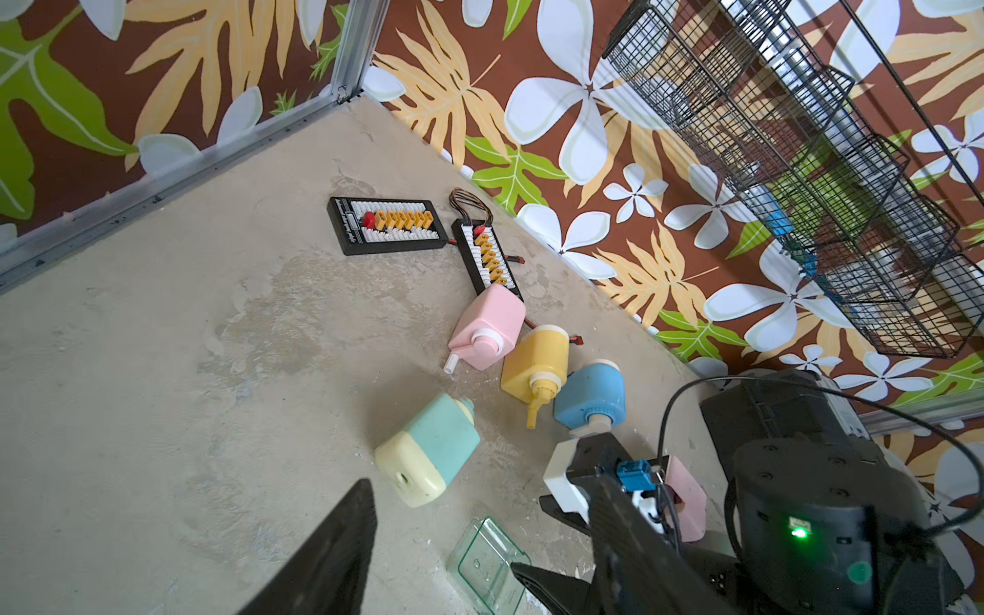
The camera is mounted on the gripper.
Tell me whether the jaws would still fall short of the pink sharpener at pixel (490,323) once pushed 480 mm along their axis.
No.

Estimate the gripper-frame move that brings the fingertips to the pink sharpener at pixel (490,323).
Right by 2 mm; down by 96 mm; forward by 254 mm.

